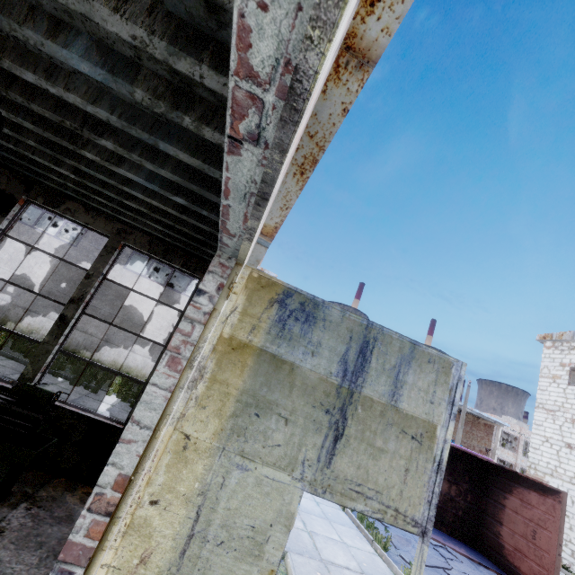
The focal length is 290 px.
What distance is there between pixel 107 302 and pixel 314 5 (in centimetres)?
1667

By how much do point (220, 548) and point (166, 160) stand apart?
12.5 ft

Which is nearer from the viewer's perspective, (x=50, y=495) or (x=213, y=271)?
(x=213, y=271)

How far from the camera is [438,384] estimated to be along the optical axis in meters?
3.14

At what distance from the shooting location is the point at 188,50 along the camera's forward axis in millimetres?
1775

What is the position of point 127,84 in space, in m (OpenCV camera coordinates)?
(-1.23, -1.56, 2.21)

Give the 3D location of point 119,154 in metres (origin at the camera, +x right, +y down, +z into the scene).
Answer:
(-2.10, -1.66, 3.58)

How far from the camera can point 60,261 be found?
1440 cm

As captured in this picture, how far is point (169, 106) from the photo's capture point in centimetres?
225

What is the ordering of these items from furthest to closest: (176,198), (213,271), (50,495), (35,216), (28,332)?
(35,216)
(28,332)
(50,495)
(176,198)
(213,271)

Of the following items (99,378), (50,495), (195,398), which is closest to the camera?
(195,398)

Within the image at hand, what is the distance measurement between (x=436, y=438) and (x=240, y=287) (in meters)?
2.59

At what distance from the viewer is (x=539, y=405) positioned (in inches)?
655

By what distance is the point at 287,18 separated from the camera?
0.84 m

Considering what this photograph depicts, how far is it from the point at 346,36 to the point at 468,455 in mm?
14314

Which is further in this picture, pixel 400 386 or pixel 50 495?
pixel 50 495

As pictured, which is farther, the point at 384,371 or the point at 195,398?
the point at 384,371

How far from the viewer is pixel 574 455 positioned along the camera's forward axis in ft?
46.9

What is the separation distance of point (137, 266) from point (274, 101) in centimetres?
3337

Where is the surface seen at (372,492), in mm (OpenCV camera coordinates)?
(818, 1979, 2771)

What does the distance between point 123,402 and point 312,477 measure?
405 inches

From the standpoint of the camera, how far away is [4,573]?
305 cm

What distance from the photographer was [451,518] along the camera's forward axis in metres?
10.8
